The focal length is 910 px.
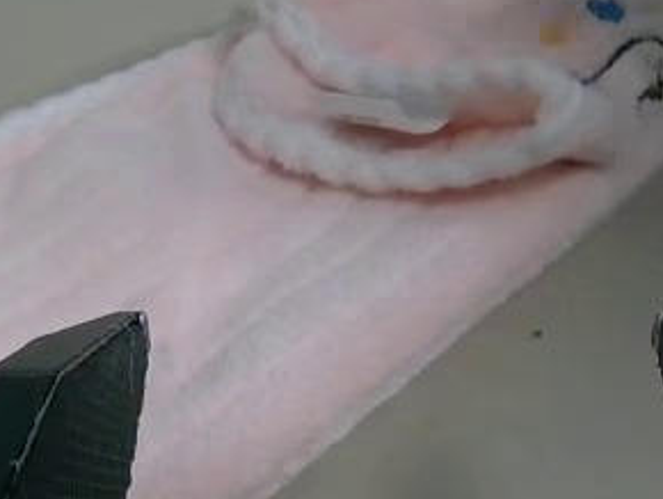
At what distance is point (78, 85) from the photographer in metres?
0.251

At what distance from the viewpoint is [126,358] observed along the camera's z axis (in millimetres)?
101

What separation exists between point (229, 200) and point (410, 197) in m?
0.041

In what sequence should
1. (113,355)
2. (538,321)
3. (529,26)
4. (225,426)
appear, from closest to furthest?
(113,355)
(225,426)
(538,321)
(529,26)

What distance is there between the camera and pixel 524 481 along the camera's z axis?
0.497 feet

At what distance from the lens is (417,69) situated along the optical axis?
220mm

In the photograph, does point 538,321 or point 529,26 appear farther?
point 529,26

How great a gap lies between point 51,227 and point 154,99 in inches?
2.53

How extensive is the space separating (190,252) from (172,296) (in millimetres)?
14

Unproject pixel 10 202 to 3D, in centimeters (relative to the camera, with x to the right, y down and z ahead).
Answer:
(-7.1, -1.0, 19.8)

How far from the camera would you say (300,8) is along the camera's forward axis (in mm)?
235

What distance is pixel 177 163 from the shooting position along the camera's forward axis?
0.704 feet

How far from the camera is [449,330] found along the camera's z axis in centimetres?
17.9

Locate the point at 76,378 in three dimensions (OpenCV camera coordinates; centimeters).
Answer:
(-2.3, 1.2, 8.2)

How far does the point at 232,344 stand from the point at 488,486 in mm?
51

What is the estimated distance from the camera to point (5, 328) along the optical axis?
0.162 meters

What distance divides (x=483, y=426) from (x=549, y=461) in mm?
13

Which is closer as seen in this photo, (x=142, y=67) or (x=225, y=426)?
(x=225, y=426)

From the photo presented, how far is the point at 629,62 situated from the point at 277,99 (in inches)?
3.54

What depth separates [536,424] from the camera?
0.162 m

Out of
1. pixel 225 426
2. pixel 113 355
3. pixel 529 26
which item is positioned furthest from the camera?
pixel 529 26

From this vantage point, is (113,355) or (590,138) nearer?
(113,355)

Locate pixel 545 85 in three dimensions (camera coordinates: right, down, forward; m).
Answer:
(0.050, -0.038, 0.211)
